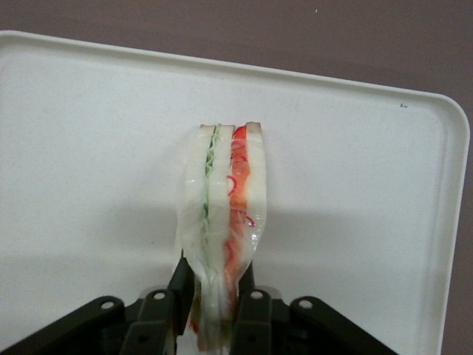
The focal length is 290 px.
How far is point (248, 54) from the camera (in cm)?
21.7
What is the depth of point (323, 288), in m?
0.23
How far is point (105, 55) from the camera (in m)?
0.20
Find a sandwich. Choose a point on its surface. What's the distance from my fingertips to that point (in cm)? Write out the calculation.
Where the fingertips would meet: at (217, 273), depth ≈ 16.3 cm
Sandwich: at (222, 214), depth ≈ 14.5 cm
Ahead = object depth − fingertip depth = 14.5 − 16.3 = -1.8 cm
Right of the fingertips ≈ 0.4 cm
Down from the fingertips ≈ -3.5 cm
Total distance = √(ahead² + right² + down²) = √((-1.8)² + 0.4² + (-3.5)²) = 4.0 cm
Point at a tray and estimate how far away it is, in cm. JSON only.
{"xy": [89, 163], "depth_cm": 20.7}
